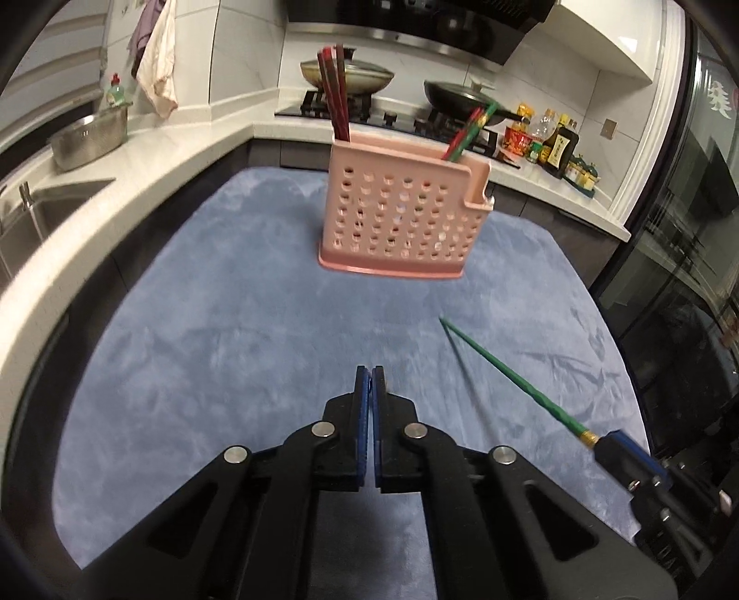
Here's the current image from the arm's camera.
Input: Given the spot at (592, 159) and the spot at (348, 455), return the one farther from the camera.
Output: The spot at (592, 159)
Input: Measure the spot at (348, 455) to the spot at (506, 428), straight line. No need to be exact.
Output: 21 cm
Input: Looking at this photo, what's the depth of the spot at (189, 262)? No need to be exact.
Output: 29 cm
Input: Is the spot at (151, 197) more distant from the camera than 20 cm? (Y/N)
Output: Y
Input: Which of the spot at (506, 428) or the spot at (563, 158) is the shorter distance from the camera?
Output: The spot at (506, 428)
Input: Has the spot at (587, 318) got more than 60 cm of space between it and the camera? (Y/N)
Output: N
